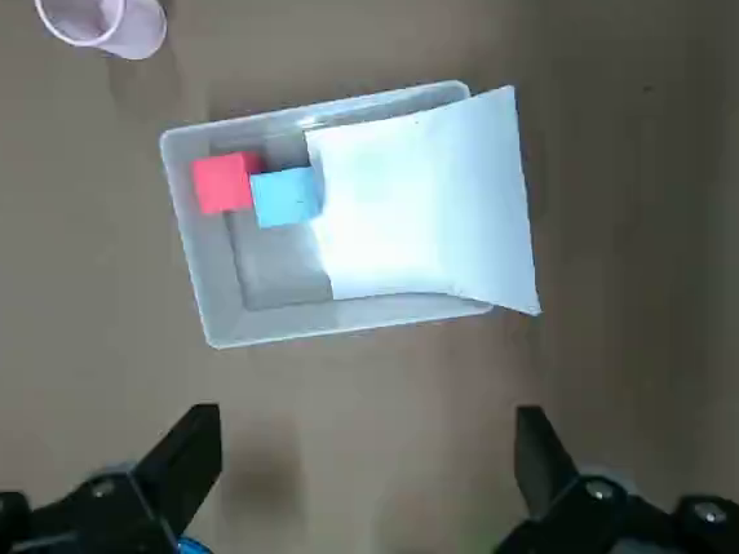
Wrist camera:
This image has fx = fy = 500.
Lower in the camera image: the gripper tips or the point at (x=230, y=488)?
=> the point at (x=230, y=488)
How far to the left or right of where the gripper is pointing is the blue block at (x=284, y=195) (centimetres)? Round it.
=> 12 centimetres to the left
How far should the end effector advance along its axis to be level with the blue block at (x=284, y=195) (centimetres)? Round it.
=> 41 centimetres
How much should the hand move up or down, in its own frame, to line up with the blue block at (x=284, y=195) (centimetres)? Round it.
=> 6 centimetres up
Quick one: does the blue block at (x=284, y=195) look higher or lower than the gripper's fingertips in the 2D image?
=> higher
